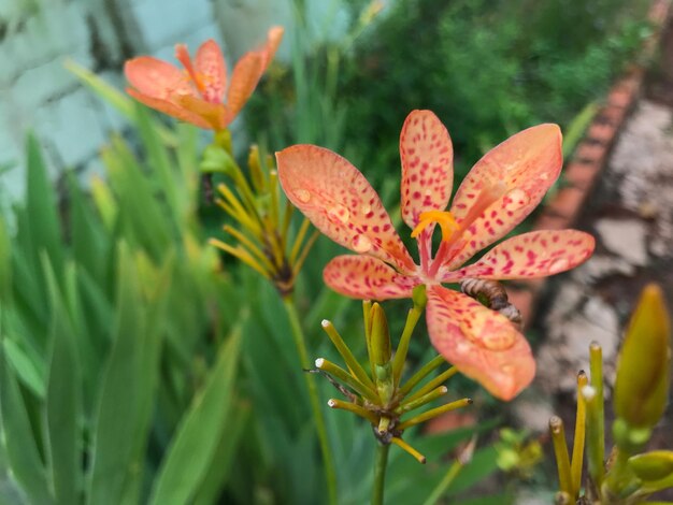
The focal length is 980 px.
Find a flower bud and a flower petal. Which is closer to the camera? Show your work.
Flower bud: at (644, 362), depth: about 13.4 cm
Flower petal: at (530, 256), depth: about 17.0 cm
Depths: 13.4 < 17.0
Closer: flower bud
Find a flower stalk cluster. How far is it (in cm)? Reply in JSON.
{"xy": [386, 378], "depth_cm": 17.2}
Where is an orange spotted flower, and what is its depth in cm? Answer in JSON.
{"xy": [459, 231], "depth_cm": 18.2}
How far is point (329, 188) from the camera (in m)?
0.176
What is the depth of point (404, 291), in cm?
17.5
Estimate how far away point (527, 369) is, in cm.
14.7
